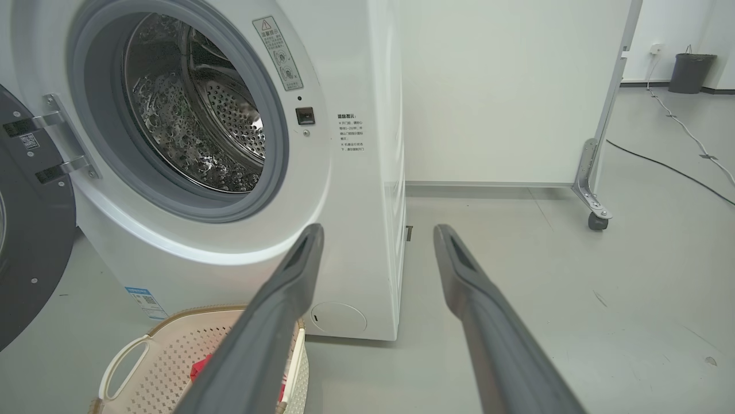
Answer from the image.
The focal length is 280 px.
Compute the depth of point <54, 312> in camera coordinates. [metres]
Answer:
Looks like 0.739 m.
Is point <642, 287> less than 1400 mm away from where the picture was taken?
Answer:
yes
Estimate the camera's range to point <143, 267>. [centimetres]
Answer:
Approximately 53.6 cm.
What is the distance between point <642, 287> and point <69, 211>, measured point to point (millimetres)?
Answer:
I'd say 1153 mm.
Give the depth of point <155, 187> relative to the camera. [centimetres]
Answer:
Maybe 46.3 cm.
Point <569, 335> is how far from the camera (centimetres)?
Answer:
The depth is 56.3 cm.
